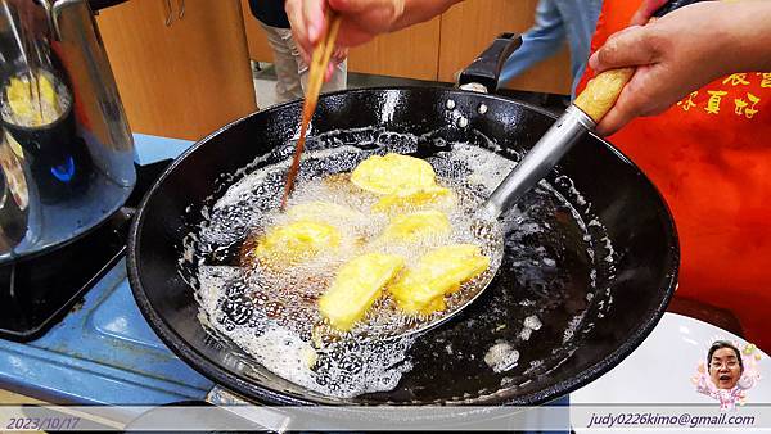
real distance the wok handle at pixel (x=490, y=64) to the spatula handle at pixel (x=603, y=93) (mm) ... 152
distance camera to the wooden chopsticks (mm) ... 562
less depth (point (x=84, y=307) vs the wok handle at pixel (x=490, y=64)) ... point (x=84, y=307)
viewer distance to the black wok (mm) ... 549
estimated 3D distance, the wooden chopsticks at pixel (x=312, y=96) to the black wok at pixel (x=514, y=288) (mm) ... 203
